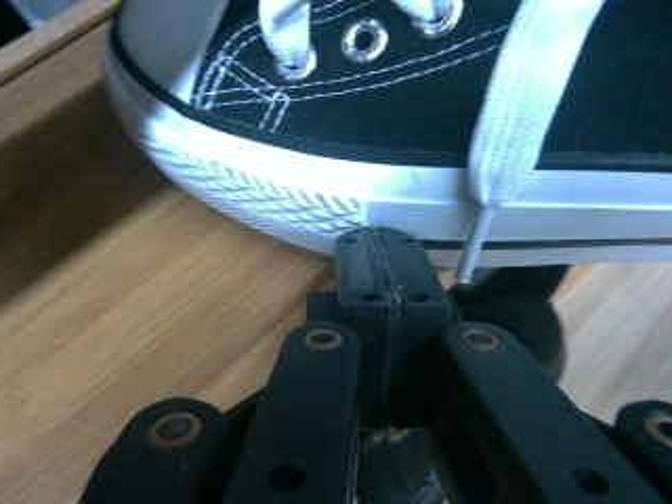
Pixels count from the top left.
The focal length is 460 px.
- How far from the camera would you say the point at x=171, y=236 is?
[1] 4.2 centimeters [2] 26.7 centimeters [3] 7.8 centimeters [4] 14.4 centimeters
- [4] 14.4 centimeters
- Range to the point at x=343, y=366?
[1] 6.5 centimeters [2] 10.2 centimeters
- [1] 6.5 centimeters
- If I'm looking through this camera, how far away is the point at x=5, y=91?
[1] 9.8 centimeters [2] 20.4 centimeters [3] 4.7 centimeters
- [2] 20.4 centimeters
